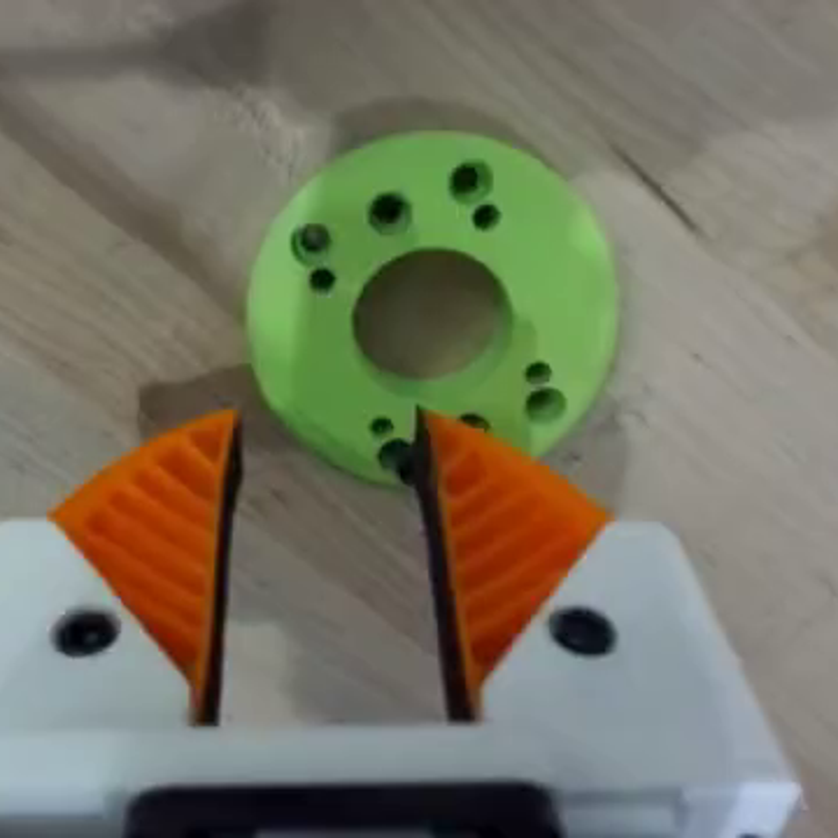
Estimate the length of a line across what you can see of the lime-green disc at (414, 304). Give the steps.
Actual size ~ 8.7 cm
Opposite edges: (249, 333), (614, 269)
Size in pixels = sqrt((614 - 249)**2 + (333 - 269)**2) = 371 px
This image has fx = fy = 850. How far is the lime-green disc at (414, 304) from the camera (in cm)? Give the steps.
Depth = focal length * actual size / size in pixels = 850 * 8.7 / 371 = 19.9 cm
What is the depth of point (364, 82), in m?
0.20
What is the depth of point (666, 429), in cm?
23.1
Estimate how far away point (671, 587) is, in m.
0.12
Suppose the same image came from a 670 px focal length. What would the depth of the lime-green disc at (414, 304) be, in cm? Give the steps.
Depth = focal length * actual size / size in pixels = 670 * 8.7 / 371 = 15.7 cm
